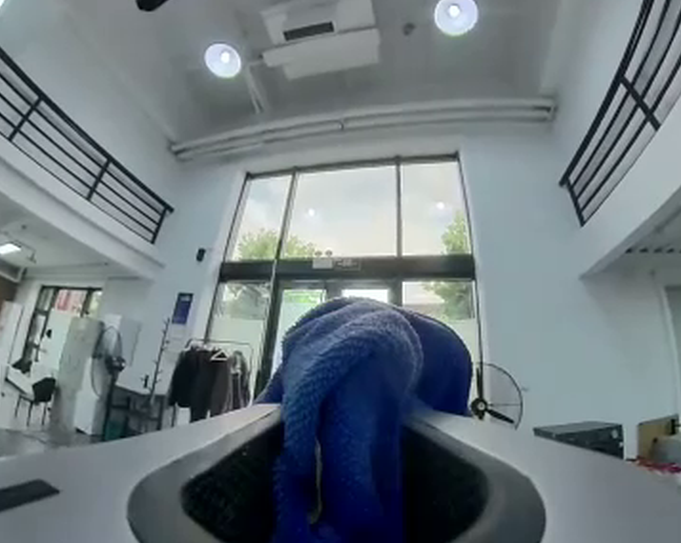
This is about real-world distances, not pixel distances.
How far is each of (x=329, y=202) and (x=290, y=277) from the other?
129.2 centimetres

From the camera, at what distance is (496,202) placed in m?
3.33

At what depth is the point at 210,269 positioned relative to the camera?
391.8cm

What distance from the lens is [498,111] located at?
342.3 cm

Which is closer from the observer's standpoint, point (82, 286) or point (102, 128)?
point (102, 128)

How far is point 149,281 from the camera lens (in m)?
4.05

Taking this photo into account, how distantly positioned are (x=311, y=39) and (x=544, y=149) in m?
3.56

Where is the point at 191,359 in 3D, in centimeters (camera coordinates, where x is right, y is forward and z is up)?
(-175.3, 311.3, -104.2)

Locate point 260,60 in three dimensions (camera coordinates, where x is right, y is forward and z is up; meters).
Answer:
(-1.155, 3.502, 3.047)

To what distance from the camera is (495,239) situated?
10.373ft

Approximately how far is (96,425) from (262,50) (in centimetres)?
595.7

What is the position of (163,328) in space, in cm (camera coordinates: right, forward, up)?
(-249.7, 365.6, -81.5)

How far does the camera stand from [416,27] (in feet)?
10.79

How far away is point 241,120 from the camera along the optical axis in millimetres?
4831

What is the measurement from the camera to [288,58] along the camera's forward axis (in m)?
3.38

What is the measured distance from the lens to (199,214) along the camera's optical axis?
4366 millimetres

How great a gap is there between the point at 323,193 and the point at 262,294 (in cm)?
179.1

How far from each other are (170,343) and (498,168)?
16.574ft

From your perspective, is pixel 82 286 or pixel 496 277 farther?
pixel 82 286

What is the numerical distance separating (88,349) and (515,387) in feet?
17.60
